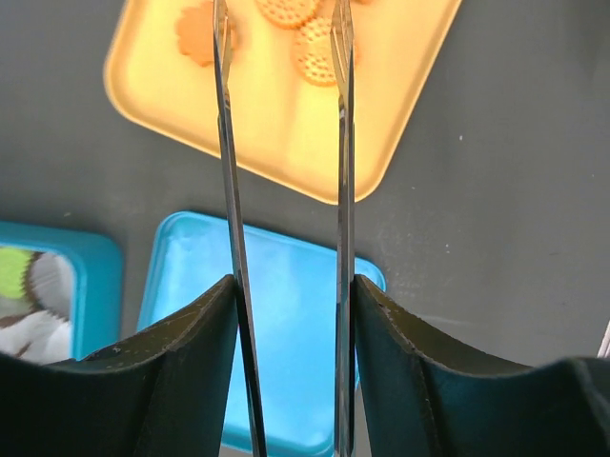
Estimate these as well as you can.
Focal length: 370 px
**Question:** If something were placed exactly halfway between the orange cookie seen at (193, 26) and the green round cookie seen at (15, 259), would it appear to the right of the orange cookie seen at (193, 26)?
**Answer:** No.

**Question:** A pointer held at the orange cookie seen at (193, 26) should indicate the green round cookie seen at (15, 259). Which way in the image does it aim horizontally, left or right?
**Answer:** Left.

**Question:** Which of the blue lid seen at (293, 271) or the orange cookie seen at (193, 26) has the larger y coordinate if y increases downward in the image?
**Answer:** The blue lid.

